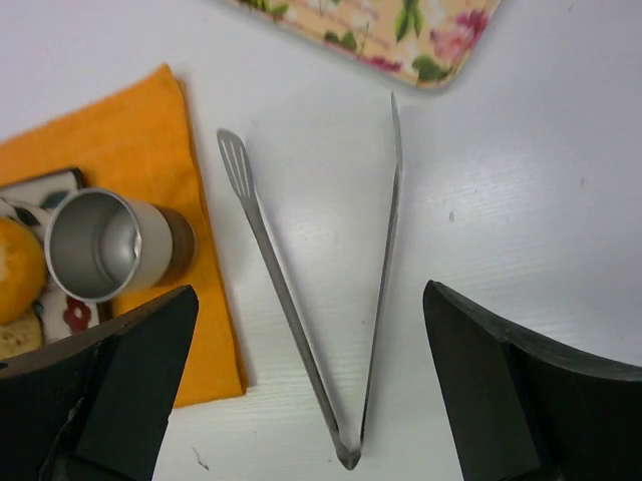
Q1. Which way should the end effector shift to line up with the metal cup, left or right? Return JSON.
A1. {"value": "left"}

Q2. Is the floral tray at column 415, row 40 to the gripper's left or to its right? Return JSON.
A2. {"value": "right"}

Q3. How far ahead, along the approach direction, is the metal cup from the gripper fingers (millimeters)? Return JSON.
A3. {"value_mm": 117}

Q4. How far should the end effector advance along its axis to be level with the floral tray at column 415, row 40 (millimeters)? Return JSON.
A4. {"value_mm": 225}

